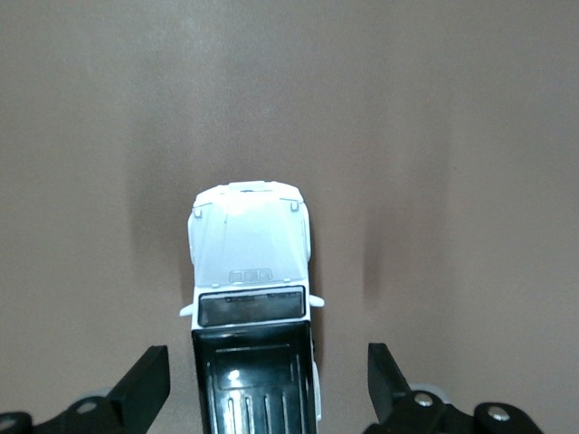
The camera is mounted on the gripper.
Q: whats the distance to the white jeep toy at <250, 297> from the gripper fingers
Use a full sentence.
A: Measured at the fingertips, my distance to the white jeep toy at <250, 297> is 4.5 cm.
